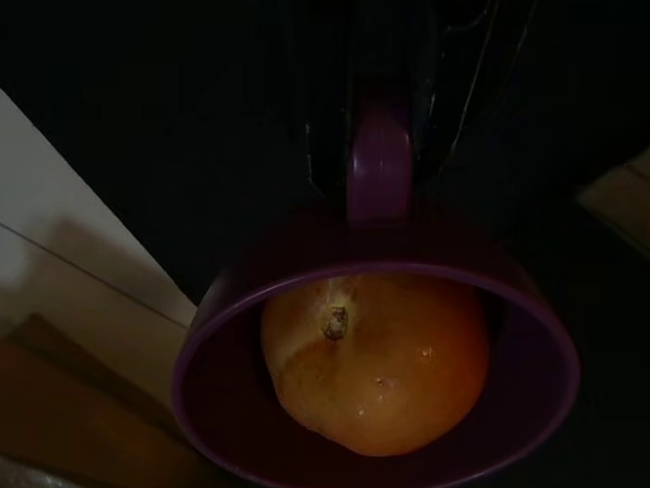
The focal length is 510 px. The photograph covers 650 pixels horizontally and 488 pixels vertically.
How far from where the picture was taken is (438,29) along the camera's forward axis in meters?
0.061

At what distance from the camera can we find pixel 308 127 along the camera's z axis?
0.232 feet

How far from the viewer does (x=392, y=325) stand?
11.0 centimetres

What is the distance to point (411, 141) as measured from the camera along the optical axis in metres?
0.075

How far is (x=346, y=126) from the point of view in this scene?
7.2cm

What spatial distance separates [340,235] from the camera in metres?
0.082

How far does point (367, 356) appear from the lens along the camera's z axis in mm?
110

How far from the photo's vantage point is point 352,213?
82 mm

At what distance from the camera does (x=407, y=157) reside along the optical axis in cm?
7.5
